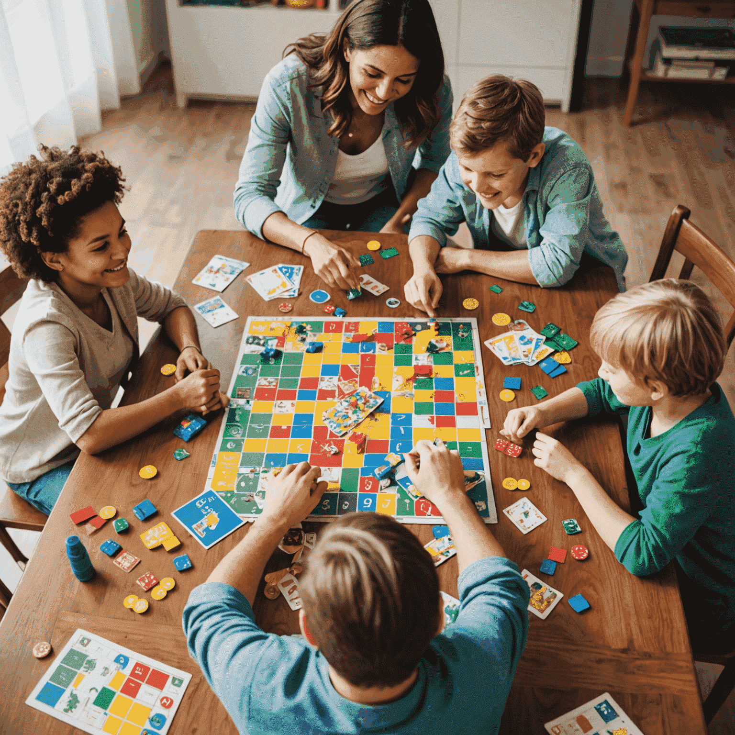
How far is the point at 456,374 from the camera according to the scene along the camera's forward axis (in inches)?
58.3

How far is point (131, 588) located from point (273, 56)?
3.73m

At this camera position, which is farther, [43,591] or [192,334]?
[192,334]

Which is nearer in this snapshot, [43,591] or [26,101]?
[43,591]

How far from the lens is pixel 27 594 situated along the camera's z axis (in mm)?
1122

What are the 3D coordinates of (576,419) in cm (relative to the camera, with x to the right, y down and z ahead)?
(43, 11, 139)

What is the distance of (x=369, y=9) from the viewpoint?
1.71 m

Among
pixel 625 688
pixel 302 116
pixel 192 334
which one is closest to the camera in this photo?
pixel 625 688

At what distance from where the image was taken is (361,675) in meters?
0.78

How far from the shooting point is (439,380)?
1.47 meters

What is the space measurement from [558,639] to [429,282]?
2.91 ft

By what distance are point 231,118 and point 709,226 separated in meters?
2.89

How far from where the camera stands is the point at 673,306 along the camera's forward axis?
3.67 ft

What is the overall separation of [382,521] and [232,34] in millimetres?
3970

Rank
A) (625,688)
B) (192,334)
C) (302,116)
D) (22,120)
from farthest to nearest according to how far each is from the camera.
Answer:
(22,120), (302,116), (192,334), (625,688)

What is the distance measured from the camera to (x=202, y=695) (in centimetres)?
101

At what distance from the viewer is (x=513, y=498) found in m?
1.24

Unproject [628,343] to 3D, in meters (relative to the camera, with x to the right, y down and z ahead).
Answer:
(0.44, -0.04, 1.15)

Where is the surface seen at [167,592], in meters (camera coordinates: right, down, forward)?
(-0.33, 0.37, 1.12)

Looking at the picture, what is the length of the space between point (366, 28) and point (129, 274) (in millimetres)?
850

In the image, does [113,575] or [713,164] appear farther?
[713,164]

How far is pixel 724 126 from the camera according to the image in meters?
4.14

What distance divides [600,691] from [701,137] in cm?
394
